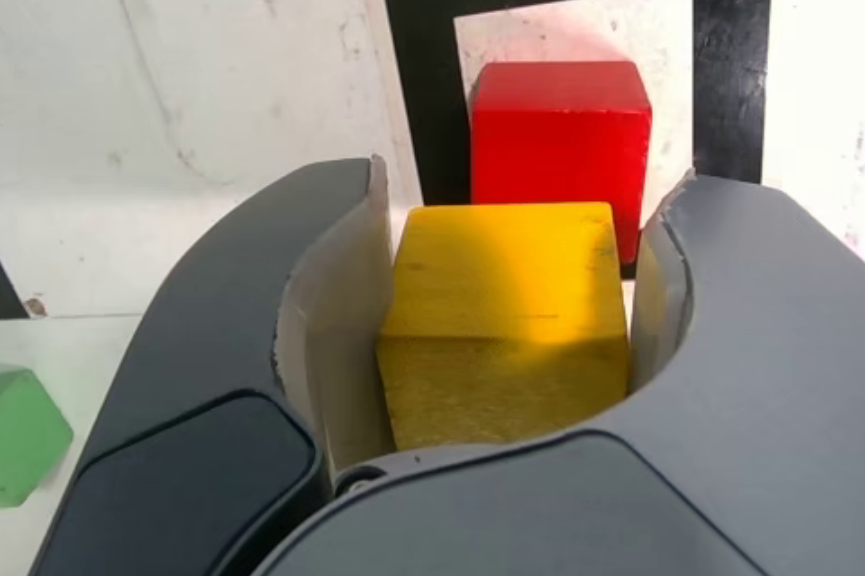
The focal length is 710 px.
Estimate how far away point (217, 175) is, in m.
0.233
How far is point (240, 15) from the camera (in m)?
0.204
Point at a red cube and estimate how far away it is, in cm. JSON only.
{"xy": [559, 126], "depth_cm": 16.0}
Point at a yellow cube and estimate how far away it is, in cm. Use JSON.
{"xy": [483, 382], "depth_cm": 11.2}
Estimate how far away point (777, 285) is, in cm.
7.7
